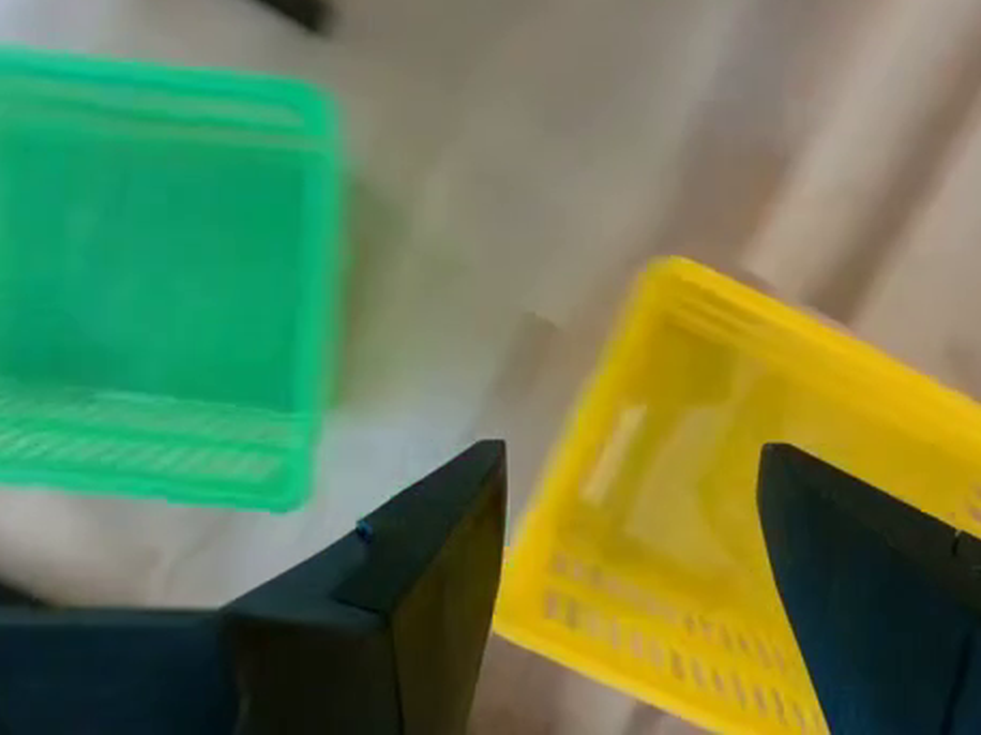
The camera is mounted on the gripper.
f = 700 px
direction to move the green basket at column 118, row 187 to reach the yellow basket at column 637, row 598, left or right: right
The yellow basket at column 637, row 598 is the target; the vertical direction the green basket at column 118, row 187 needs to travel in the image is down.
